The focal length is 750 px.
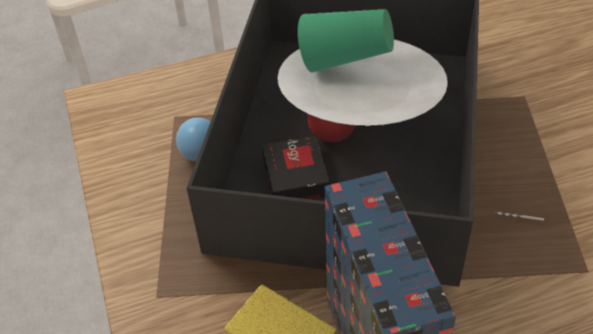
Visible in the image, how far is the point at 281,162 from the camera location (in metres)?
0.94

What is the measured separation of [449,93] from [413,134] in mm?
98

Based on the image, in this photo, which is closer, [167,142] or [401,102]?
[401,102]

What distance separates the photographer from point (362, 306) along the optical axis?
654 millimetres

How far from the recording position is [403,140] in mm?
998

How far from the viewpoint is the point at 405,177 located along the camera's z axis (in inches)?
37.61

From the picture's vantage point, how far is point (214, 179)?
0.90 m

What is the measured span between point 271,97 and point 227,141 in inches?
5.85

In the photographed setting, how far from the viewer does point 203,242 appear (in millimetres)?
875

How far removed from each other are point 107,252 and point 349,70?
0.38 metres

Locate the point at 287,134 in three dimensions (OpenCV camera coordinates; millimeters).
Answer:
(-12, -44, 1014)

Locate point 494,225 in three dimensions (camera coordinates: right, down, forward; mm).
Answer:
(236, 70, 903)

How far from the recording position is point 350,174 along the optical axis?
0.96m

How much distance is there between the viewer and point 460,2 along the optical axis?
1035mm

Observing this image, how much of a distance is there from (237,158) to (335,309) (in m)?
0.28

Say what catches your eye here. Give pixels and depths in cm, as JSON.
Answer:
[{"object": "plate", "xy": [366, 87], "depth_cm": 96.0}, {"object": "cup", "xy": [343, 37], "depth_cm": 92.1}, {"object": "box", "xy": [383, 283], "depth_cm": 62.4}, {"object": "ball", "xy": [191, 137], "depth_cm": 95.1}]
